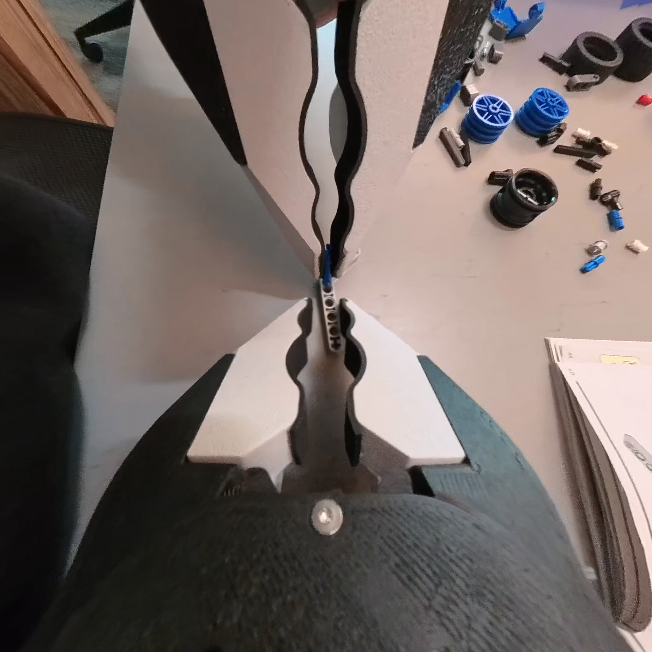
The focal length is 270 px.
Q: The spot at pixel [89, 498] vs the spot at pixel [623, 67], which is nearer the lens?
A: spot at pixel [89, 498]
Q: Need depth of the spot at pixel [107, 279] from the camera. (in cm)
A: 14.8
Q: What is the direct line distance between the spot at pixel [158, 467] and the spot at pixel [89, 498] in cm?
A: 10.0
Q: Who's closer to the camera, the spot at pixel [158, 467] or the spot at pixel [15, 404]?
A: spot at pixel [158, 467]
